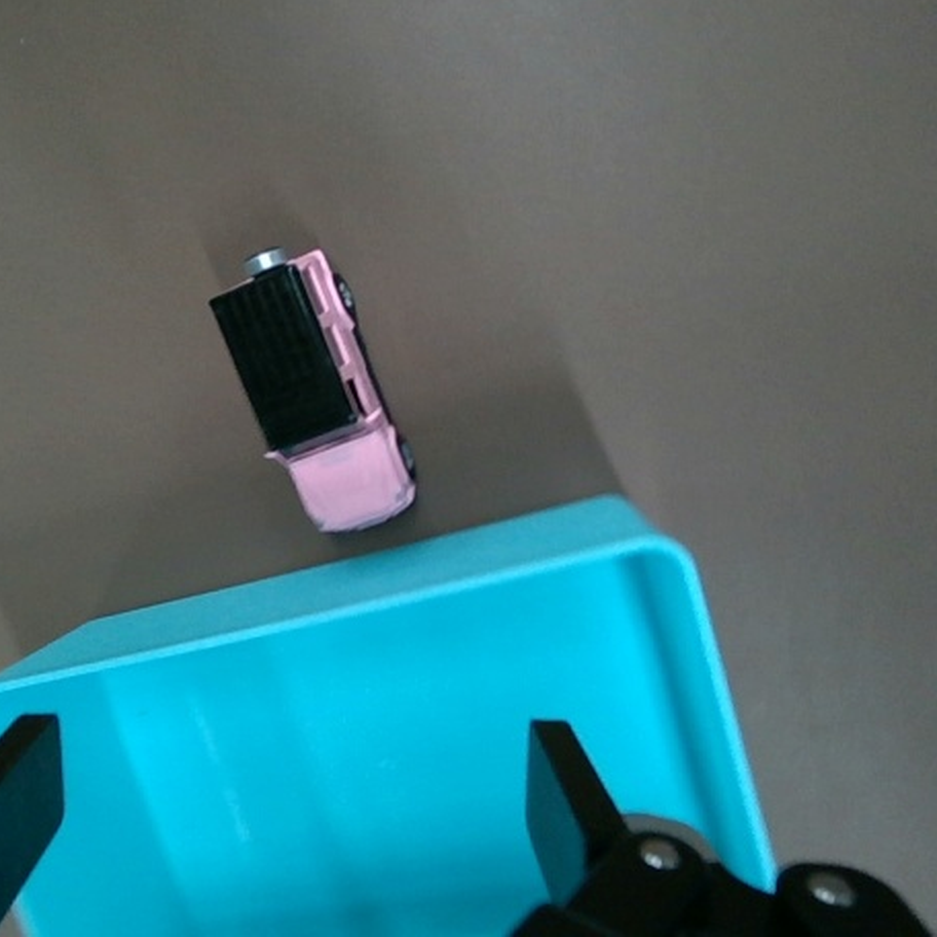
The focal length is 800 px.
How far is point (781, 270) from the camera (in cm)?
33.2
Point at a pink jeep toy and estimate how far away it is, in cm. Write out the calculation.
Pixel: (288, 321)
Edges: (263, 254), (367, 524)
Size in pixels = √((367 - 263)² + (524 - 254)²) = 289 px
Physical size ≈ 12.9 cm
Distance from the camera = focal length × physical size / size in pixels = 800 × 12.9 / 289 = 35.7 cm
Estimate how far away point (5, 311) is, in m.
0.410
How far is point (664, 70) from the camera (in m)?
0.326
